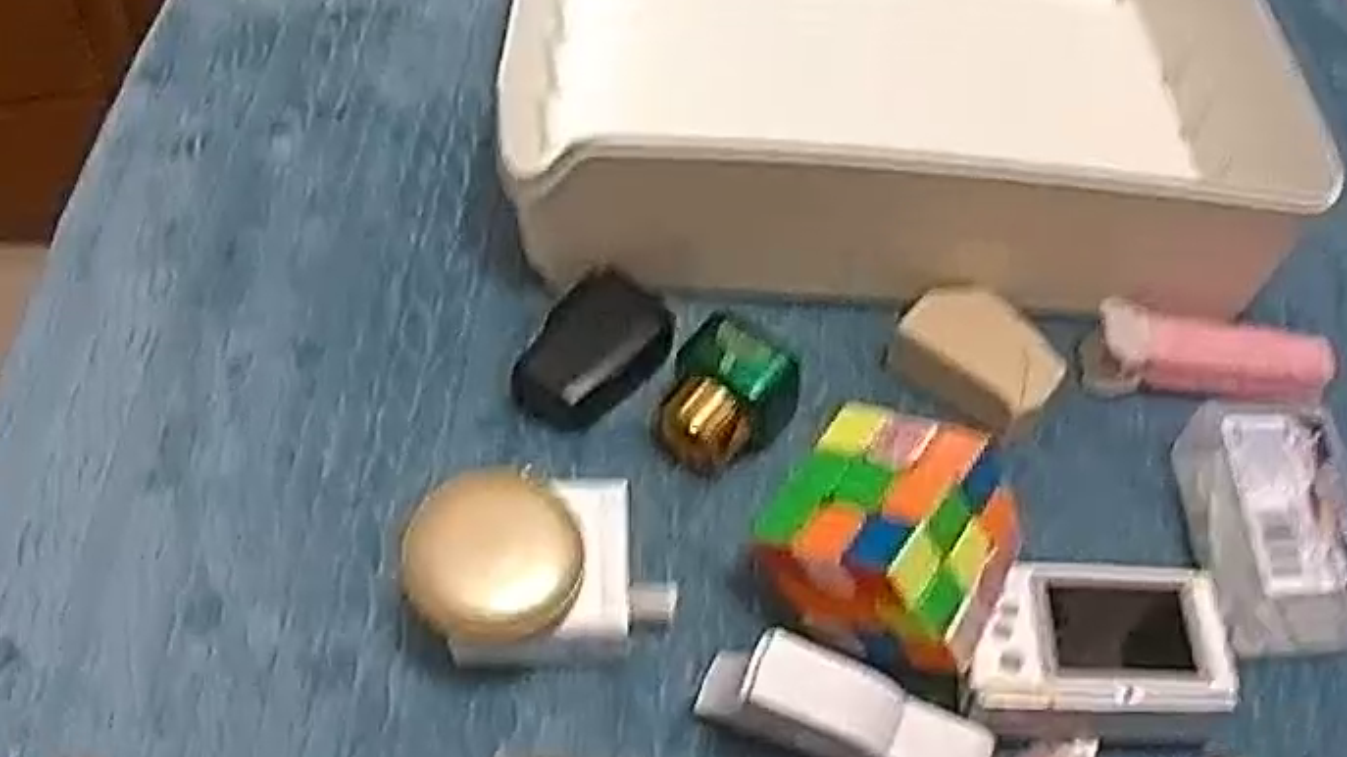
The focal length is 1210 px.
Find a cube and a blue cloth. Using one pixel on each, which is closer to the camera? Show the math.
Cube: at (889, 540), depth ~ 32.7 cm
Blue cloth: at (277, 318), depth ~ 44.9 cm
Compare the depths: 32.7 < 44.9
Answer: cube
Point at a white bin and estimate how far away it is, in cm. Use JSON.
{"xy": [800, 53], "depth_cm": 53.8}
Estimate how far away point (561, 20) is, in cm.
53.8
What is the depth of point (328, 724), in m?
0.363
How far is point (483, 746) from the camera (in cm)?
36.0
